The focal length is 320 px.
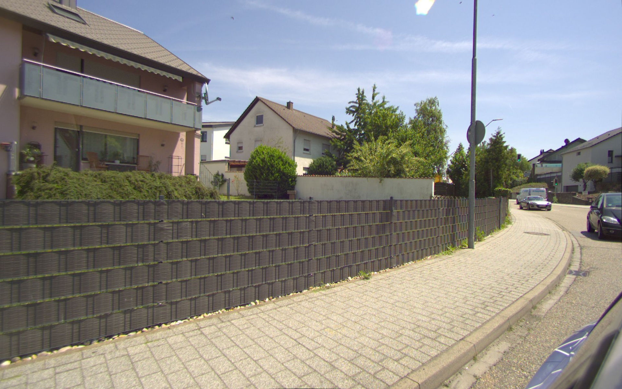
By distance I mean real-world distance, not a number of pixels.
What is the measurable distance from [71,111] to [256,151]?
37.9 ft

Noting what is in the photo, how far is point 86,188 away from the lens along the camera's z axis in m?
11.3

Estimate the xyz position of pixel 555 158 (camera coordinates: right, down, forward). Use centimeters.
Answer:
(5607, -711, 7240)

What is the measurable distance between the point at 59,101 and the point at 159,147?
5297 millimetres

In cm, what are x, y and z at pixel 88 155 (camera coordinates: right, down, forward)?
(-963, -151, 1416)

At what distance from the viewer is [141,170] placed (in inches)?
604

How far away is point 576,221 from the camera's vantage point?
1745cm

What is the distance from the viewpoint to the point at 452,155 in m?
27.6

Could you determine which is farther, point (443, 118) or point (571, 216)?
point (443, 118)

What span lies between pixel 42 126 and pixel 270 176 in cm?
1225

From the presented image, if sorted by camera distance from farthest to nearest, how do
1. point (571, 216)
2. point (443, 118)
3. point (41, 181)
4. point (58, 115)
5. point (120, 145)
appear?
point (443, 118) > point (571, 216) > point (120, 145) > point (58, 115) > point (41, 181)

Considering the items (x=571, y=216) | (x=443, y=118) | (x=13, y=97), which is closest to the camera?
(x=13, y=97)

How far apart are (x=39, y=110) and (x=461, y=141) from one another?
103 ft

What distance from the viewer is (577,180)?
49519 millimetres

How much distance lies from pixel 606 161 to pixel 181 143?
55426mm

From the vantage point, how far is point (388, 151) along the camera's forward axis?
18701mm

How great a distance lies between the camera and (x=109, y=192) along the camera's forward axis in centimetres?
1160

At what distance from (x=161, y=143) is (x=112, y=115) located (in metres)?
3.18

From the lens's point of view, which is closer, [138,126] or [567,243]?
[567,243]

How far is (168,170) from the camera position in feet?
56.7

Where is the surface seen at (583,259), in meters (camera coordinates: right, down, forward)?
(6.37, 1.53, 7.41)

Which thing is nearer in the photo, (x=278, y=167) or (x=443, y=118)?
(x=278, y=167)

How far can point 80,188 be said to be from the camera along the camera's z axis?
11109mm
